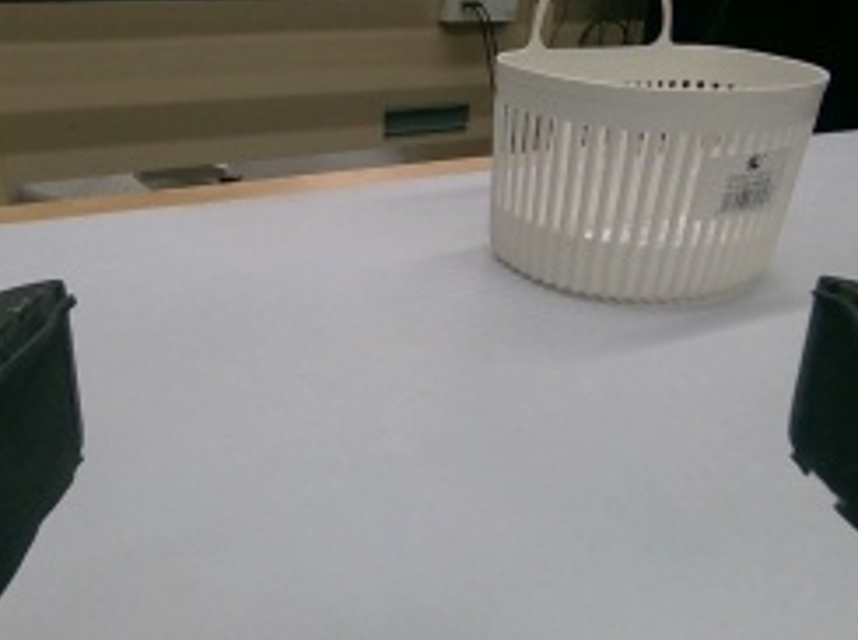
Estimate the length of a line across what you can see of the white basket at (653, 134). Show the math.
Real size: about 14.3 cm
Edge pixels: (497, 82), (793, 181)
Apparent size = sqrt((793 - 497)^2 + (181 - 82)^2) = 312 px
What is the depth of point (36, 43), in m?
1.330
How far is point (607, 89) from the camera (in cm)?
31.1
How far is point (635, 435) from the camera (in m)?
0.262
